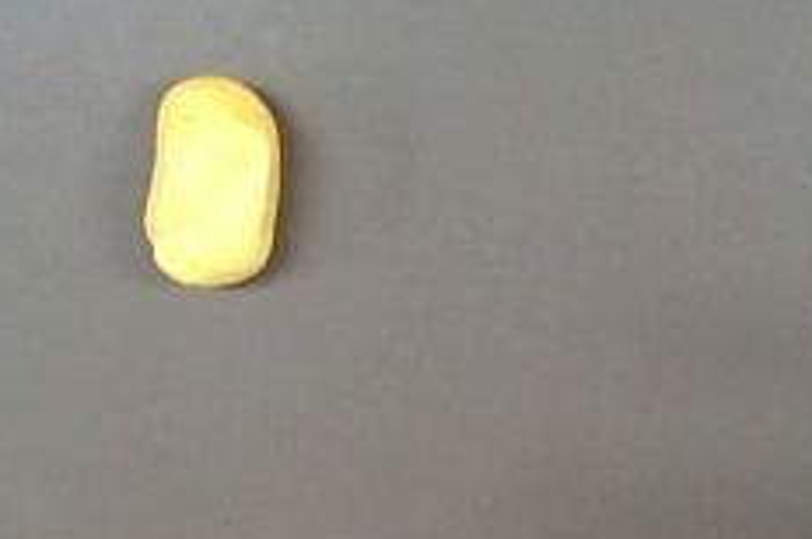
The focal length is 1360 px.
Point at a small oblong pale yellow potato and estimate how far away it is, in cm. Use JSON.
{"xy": [211, 208], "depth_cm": 59.9}
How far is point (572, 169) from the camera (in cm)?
63.4
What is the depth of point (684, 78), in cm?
62.5
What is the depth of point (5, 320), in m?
0.66
